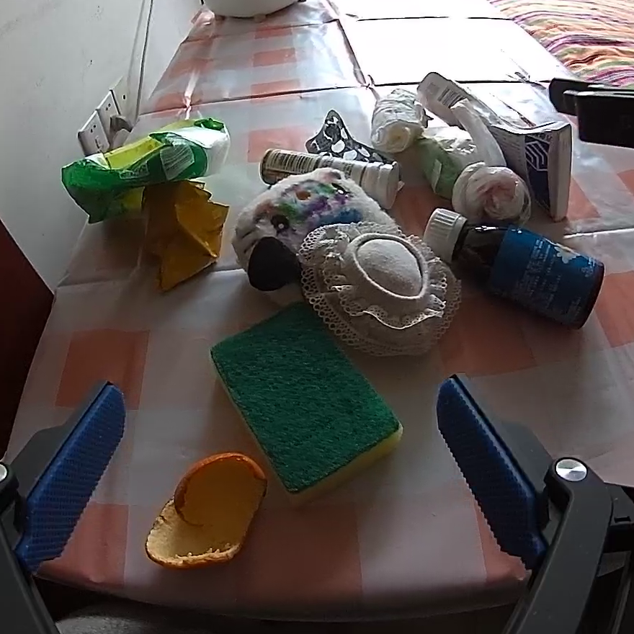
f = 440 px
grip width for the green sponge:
57mm
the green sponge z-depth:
190mm
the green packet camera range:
261mm
